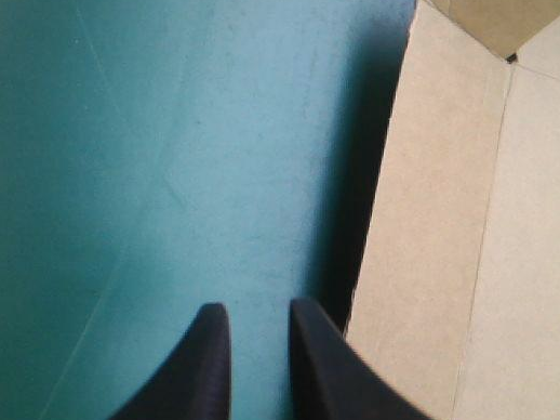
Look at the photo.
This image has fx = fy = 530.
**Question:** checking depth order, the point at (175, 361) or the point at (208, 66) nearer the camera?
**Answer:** the point at (175, 361)

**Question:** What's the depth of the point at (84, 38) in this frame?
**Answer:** ~24.0 cm

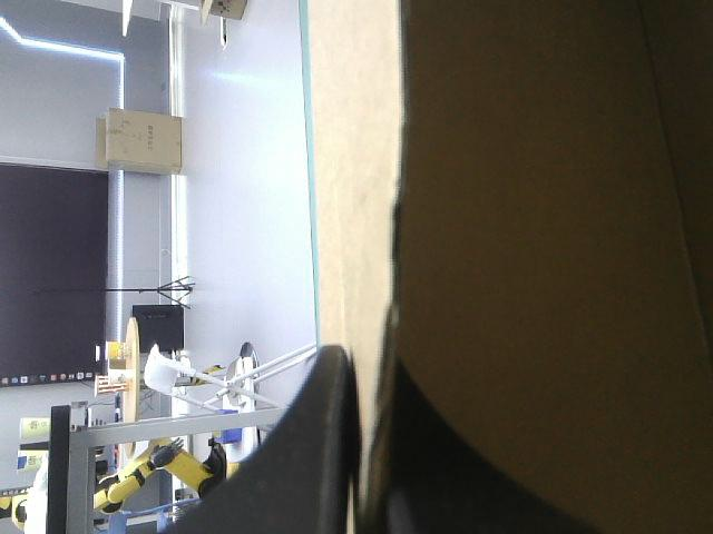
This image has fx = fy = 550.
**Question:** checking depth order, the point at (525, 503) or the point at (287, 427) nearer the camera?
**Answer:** the point at (525, 503)

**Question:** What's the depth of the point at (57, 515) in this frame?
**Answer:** ~113.0 cm

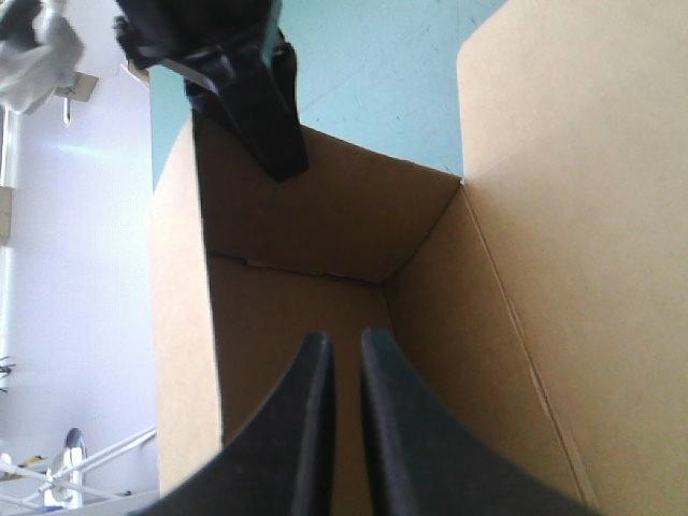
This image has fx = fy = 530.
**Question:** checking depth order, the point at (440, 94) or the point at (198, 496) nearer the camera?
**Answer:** the point at (198, 496)

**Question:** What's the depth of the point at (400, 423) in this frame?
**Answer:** ~7.9 cm

